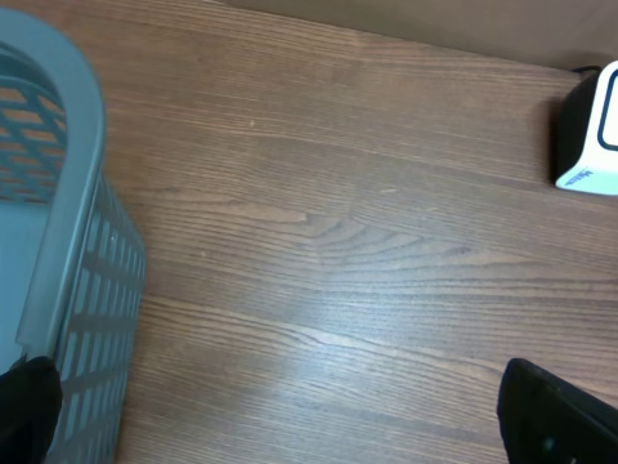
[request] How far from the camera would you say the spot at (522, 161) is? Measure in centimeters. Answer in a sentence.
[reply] The camera is separated from the spot at (522, 161) by 52.0 cm.
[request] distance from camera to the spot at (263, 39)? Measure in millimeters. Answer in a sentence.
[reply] The spot at (263, 39) appears at a camera distance of 527 mm.
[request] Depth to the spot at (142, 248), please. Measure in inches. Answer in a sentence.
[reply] Measured from the camera, the spot at (142, 248) is 15.5 in away.
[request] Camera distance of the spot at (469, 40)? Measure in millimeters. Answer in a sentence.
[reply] The range from the camera to the spot at (469, 40) is 538 mm.
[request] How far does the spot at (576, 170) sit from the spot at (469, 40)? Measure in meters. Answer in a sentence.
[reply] The 3D distance between the spot at (469, 40) and the spot at (576, 170) comes to 0.204 m.
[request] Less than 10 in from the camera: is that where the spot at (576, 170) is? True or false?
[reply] False.
